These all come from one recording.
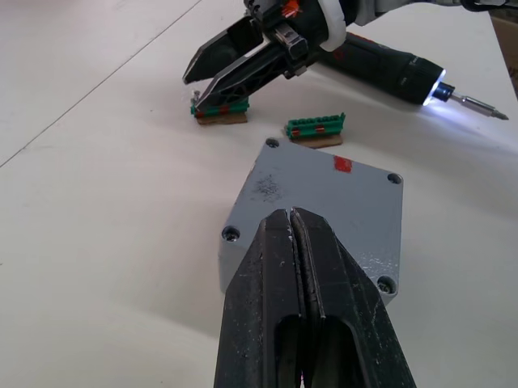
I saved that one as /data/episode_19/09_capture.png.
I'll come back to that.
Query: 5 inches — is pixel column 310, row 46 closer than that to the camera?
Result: No
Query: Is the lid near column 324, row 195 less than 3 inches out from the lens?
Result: No
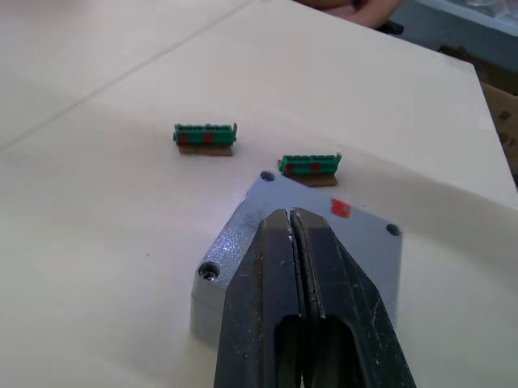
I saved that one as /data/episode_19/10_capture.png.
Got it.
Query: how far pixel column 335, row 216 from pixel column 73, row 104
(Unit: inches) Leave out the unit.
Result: 9.2
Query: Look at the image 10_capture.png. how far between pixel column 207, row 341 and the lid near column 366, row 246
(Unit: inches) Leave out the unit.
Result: 3.4
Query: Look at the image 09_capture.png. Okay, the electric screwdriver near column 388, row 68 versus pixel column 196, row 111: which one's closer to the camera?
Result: pixel column 196, row 111
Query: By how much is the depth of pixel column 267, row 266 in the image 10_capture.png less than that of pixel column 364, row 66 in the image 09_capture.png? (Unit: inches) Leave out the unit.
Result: 9.0
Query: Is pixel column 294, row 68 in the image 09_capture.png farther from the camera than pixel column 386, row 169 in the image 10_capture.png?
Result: No
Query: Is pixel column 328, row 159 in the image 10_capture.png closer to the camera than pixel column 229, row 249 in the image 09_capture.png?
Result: No
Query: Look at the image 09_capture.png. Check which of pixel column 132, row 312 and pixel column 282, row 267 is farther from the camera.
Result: pixel column 132, row 312
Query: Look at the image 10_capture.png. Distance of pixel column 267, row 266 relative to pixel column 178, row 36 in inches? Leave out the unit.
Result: 15.8
